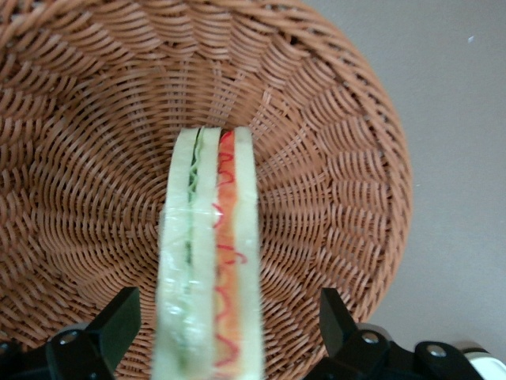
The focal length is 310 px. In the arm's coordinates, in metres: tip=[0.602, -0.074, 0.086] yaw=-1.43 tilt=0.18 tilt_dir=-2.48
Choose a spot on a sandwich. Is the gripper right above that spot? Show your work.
Sandwich: pixel (209, 253)
Spot straight below the gripper: (232, 292)
Offset right in the image ≈ -0.011 m
Offset up in the image ≈ 0.024 m
Image right, in the arm's axes = (cos(yaw), sin(yaw)) = (cos(-1.43), sin(-1.43)) = (0.140, -0.990)
Image up, in the arm's axes = (-sin(yaw), cos(yaw)) = (0.990, 0.140)
Move = offset right × image right + offset up × image up = -0.011 × (0.140, -0.990) + 0.024 × (0.990, 0.140) = (0.022, 0.014) m
New position = tip + move = (0.602, -0.074) + (0.022, 0.014) = (0.624, -0.060) m
Length of the move = √(0.022² + 0.014²) = 0.026 m
Lined up (within 0.02 m)? 0.026 ≥ 0.02, so no
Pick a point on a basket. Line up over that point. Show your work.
Basket: pixel (333, 119)
Spot straight below the gripper: (232, 292)
Offset right in the image ≈ 0.068 m
Offset up in the image ≈ 0.084 m
Image right, in the arm's axes = (cos(yaw), sin(yaw)) = (cos(-1.43), sin(-1.43)) = (0.140, -0.990)
Image up, in the arm's axes = (-sin(yaw), cos(yaw)) = (0.990, 0.140)
Move = offset right × image right + offset up × image up = 0.068 × (0.140, -0.990) + 0.084 × (0.990, 0.140) = (0.093, -0.056) m
New position = tip + move = (0.602, -0.074) + (0.093, -0.056) = (0.695, -0.130) m
Length of the move = √(0.093² + (-0.056)²) = 0.109 m
Lined up before moving (within 0.02 m)? 0.109 ≥ 0.02, so no
